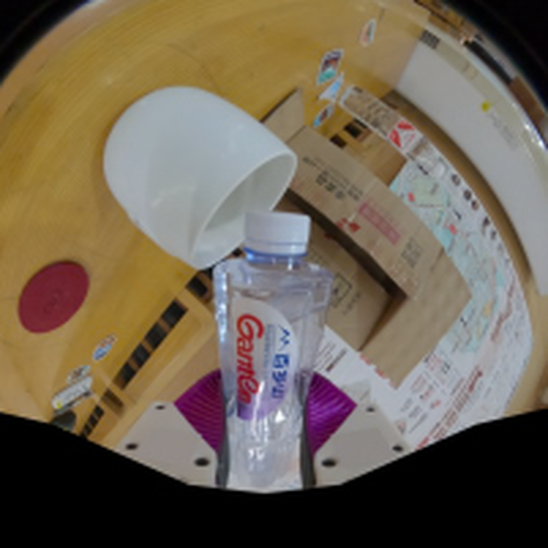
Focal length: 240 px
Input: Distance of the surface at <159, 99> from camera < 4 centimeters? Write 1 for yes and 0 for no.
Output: 0
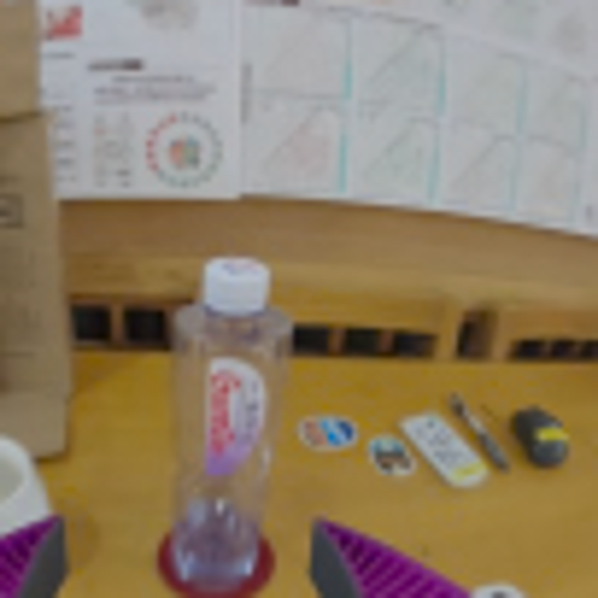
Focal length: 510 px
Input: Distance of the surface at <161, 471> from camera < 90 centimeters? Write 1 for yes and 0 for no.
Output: 1
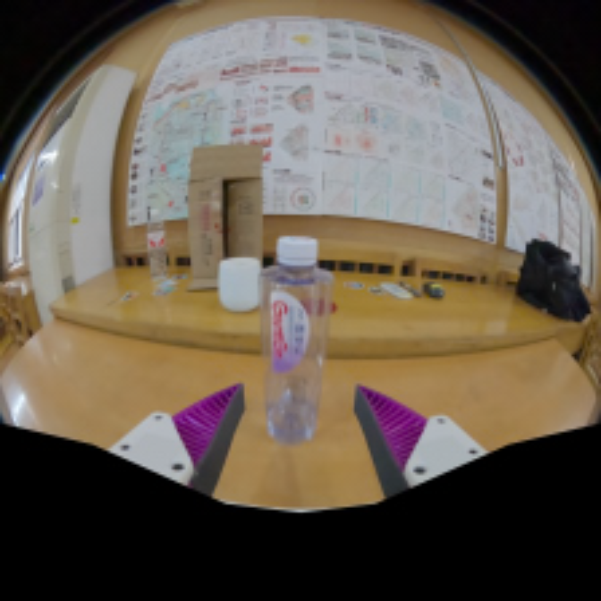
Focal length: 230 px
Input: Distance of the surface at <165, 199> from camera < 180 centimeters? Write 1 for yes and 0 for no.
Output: 1
